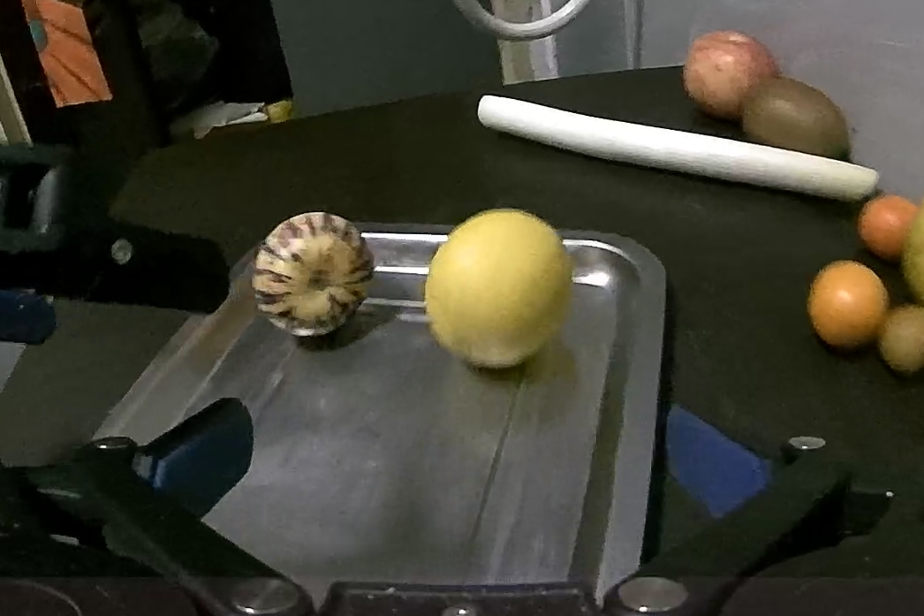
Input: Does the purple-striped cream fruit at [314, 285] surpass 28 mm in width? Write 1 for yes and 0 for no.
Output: 1
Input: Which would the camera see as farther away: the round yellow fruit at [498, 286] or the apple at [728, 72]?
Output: The apple sits farther back.
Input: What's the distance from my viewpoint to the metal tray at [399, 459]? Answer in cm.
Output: Depth: 22.9 cm.
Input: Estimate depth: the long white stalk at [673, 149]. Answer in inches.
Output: That's 13.9 in.
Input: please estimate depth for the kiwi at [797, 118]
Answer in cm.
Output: It's about 32.7 cm away.
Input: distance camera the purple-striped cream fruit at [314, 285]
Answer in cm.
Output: Estimated at 26.6 cm.
